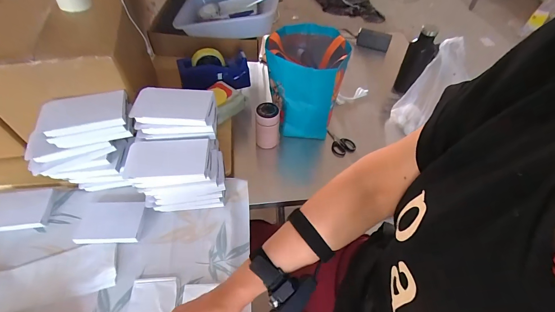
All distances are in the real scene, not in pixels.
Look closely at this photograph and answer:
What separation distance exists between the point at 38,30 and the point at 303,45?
63.5 centimetres

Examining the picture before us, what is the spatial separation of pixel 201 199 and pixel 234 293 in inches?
11.98

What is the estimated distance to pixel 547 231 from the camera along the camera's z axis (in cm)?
16.3

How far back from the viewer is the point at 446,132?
0.879ft

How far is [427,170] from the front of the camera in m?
0.281

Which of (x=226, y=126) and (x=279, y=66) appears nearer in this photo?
(x=279, y=66)

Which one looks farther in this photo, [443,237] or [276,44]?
[276,44]

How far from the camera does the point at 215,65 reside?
845mm

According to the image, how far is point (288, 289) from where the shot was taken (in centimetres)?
34.9

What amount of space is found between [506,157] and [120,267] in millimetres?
636

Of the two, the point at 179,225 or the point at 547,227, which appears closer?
the point at 547,227

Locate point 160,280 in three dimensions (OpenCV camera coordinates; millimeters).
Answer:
(-224, 237, 540)

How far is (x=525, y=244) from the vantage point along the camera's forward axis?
17.4cm

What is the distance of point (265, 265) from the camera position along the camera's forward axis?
0.348m

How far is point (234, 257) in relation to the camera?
0.581 m

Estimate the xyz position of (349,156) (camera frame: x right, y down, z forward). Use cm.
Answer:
(22.2, 0.1, 87.1)

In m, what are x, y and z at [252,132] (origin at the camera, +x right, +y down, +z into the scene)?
(-0.084, -0.079, 0.969)

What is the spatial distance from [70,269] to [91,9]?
0.558m

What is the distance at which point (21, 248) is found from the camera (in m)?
0.576

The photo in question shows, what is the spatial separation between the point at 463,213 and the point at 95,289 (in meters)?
0.609

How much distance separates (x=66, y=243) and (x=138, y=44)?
50.0cm

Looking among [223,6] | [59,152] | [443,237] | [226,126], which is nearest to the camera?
[443,237]

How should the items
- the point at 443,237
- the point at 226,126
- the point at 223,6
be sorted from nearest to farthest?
the point at 443,237
the point at 226,126
the point at 223,6
